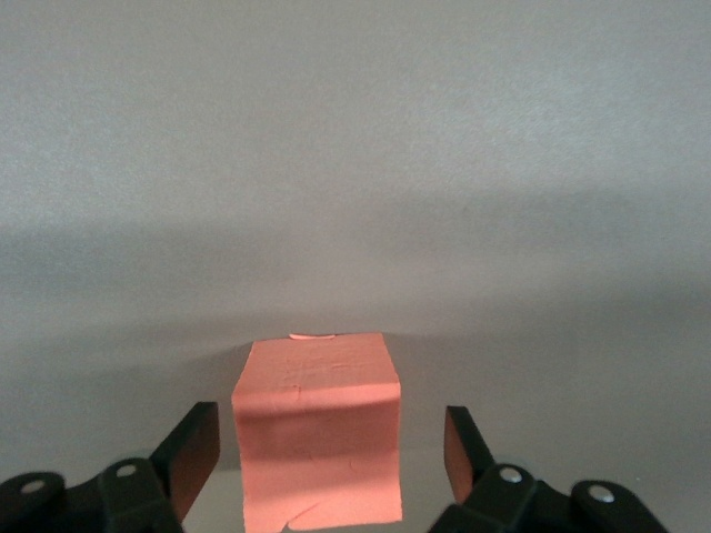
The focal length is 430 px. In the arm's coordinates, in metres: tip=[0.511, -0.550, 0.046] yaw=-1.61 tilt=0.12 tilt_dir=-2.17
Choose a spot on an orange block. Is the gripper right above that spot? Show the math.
Orange block: at (319, 426)
Going straight down, the gripper lands at: (331, 434)
Gap right in the picture ≈ -0.004 m
Gap up in the picture ≈ 0.008 m
Picture right, in the arm's axes = (cos(yaw), sin(yaw)) = (cos(-1.61), sin(-1.61)) = (-0.039, -0.999)
Picture up, in the arm's axes = (-sin(yaw), cos(yaw)) = (0.999, -0.039)
Move = gap right × picture right + gap up × picture up = -0.004 × (-0.039, -0.999) + 0.008 × (0.999, -0.039) = (0.008, 0.004) m
Goal = tip + move = (0.511, -0.550) + (0.008, 0.004) = (0.519, -0.546) m
Distance to move = √(0.008² + 0.004²) = 0.009 m
Lined up (within 0.02 m)? 0.009 < 0.02, so yes
